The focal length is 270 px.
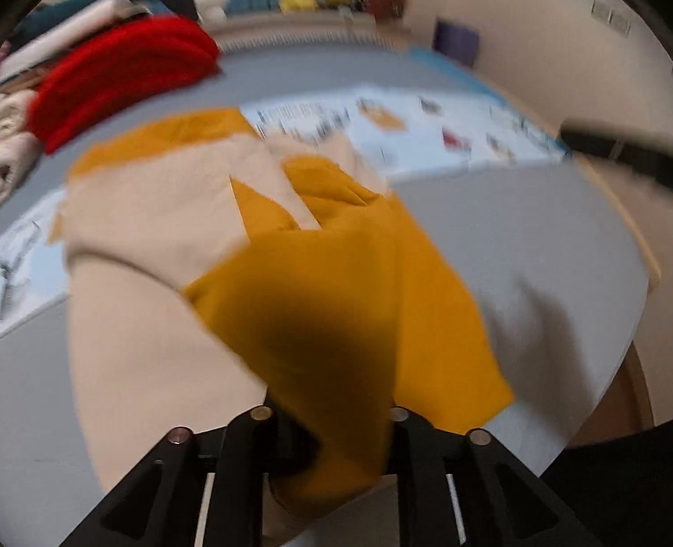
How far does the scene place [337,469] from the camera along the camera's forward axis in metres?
0.064

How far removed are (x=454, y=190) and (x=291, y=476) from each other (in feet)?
1.246

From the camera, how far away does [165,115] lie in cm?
44.0

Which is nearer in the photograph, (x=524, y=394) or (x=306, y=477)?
(x=306, y=477)

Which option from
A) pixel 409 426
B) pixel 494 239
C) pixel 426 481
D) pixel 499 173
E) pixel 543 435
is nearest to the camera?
pixel 426 481

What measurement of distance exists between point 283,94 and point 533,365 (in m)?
0.622

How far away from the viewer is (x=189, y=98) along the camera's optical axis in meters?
0.486

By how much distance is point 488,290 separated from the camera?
261mm

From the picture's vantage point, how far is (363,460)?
6.4 cm

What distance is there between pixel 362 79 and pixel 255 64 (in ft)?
1.108

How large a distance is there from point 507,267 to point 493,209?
0.103m

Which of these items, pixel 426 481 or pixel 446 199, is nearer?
pixel 426 481

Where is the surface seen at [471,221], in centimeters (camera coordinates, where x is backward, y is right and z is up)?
(-31.8, 17.1, 6.9)

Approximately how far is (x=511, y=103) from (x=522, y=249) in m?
0.671

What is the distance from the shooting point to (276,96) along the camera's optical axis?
1.561 ft

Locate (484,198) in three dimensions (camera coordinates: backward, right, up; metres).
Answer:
(-0.351, 0.216, 0.112)

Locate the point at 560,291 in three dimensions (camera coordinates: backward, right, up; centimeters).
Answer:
(-27.6, 29.7, -1.9)

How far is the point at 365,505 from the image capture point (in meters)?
0.144

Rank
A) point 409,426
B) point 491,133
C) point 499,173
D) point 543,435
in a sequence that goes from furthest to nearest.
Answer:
1. point 491,133
2. point 499,173
3. point 543,435
4. point 409,426

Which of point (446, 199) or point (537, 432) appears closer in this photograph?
point (537, 432)

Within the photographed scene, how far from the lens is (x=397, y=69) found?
67.7 centimetres

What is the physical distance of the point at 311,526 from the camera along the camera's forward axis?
131mm

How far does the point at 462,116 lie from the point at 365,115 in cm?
26.7
